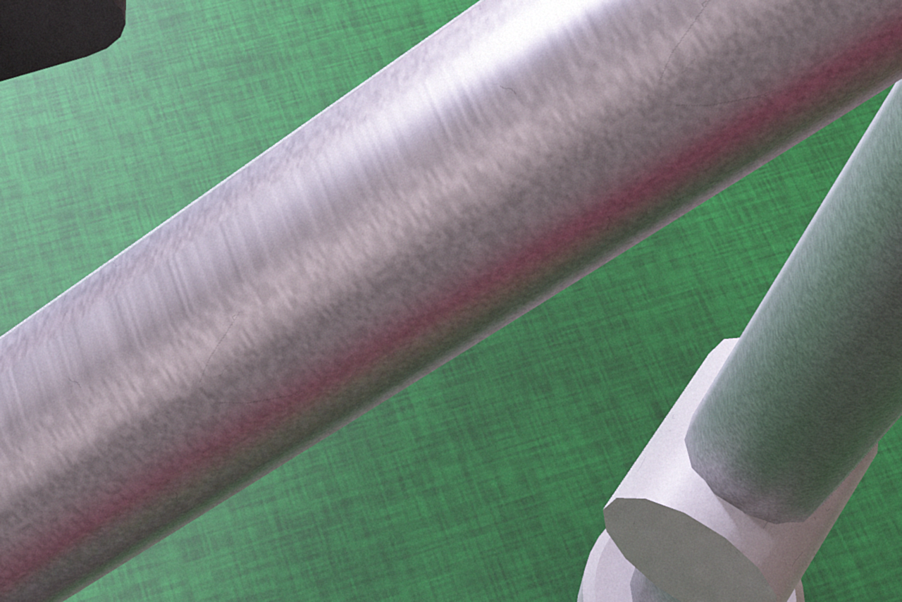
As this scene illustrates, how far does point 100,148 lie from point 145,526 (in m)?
0.491

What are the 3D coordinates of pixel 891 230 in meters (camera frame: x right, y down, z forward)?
(0.096, -0.015, 0.397)

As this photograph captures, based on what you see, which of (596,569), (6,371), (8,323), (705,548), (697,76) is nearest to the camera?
(697,76)

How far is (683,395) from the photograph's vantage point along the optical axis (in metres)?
0.581

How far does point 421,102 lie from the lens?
0.937ft

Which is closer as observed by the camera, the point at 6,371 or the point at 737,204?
the point at 6,371

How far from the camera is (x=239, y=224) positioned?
0.979ft

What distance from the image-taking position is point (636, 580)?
0.646 metres

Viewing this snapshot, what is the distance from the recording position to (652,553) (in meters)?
0.571

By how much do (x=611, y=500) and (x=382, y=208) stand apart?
29.4cm

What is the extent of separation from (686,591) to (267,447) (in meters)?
0.295

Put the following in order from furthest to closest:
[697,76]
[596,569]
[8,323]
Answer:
[8,323], [596,569], [697,76]

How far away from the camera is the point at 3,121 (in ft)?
2.611

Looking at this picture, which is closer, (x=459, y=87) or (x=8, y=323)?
(x=459, y=87)

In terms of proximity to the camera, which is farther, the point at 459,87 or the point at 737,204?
the point at 737,204

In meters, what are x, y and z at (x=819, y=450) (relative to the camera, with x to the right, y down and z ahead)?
(0.100, 0.040, 0.489)

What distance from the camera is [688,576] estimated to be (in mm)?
568

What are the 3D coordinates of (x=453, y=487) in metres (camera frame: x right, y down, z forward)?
(0.001, 0.074, 0.716)

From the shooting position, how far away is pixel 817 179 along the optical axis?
79.5 cm

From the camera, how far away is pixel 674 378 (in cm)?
74.3

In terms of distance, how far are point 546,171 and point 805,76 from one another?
0.135 feet

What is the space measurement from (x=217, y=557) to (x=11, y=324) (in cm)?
13.6

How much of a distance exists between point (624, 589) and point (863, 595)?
0.104 m
